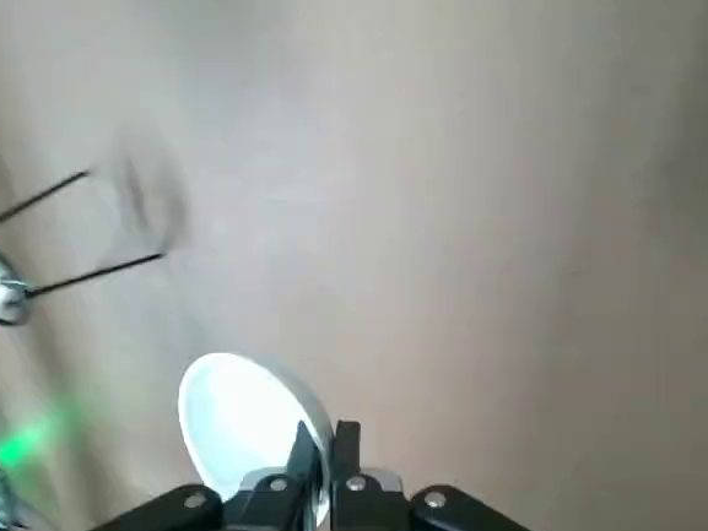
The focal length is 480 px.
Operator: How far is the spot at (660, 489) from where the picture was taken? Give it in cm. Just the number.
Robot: 35.0
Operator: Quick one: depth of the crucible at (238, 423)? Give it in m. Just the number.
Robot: 0.170
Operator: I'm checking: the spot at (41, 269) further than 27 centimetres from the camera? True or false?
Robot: True
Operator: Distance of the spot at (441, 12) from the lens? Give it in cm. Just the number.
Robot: 29.1
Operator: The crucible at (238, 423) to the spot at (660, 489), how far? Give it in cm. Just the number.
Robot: 34.5
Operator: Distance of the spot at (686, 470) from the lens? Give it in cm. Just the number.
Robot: 33.6
